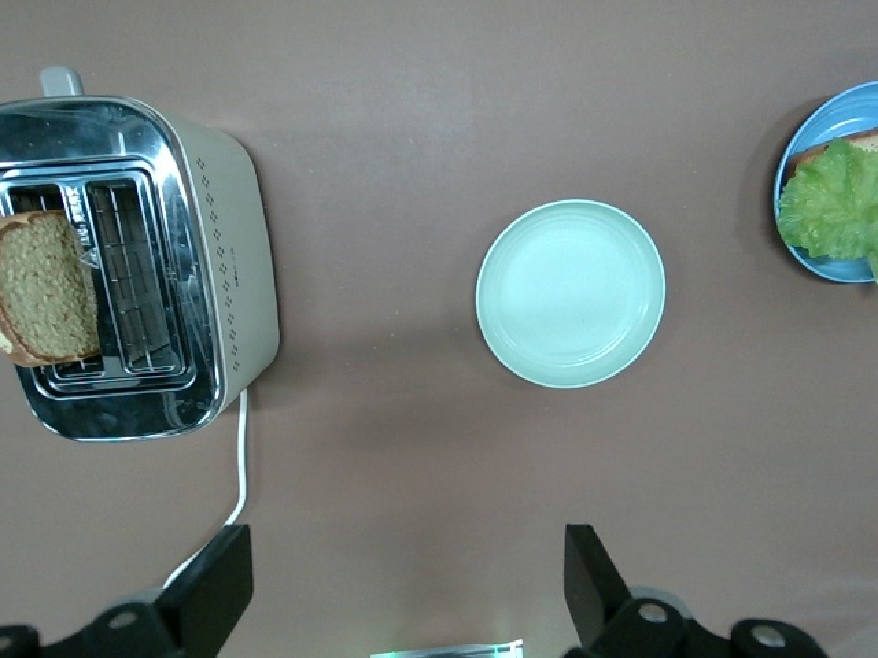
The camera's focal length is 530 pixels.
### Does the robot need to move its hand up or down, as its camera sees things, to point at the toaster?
up

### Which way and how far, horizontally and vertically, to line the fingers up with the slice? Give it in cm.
26.6 left / 7.7 up

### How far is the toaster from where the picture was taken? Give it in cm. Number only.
42.0

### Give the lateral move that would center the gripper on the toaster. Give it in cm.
16.2 left

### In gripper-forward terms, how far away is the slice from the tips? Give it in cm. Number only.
21.1

